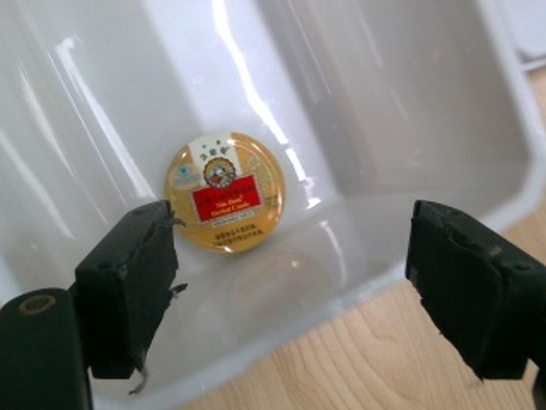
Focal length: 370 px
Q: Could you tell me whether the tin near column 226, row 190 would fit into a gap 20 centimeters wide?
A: yes
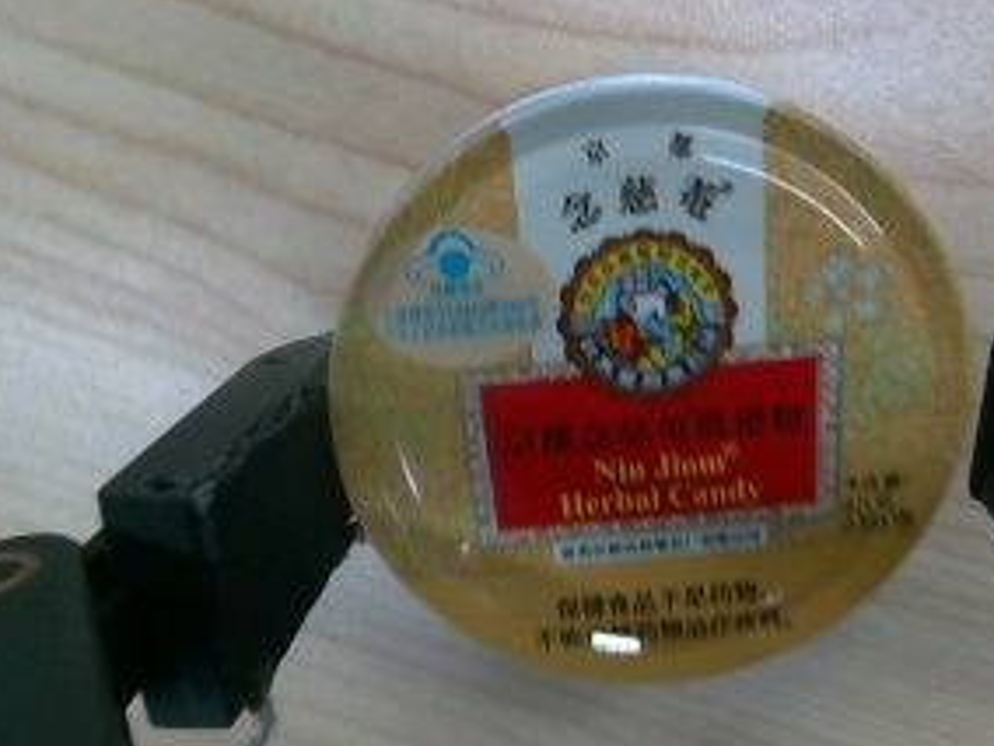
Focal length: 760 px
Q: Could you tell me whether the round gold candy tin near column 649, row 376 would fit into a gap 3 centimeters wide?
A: no
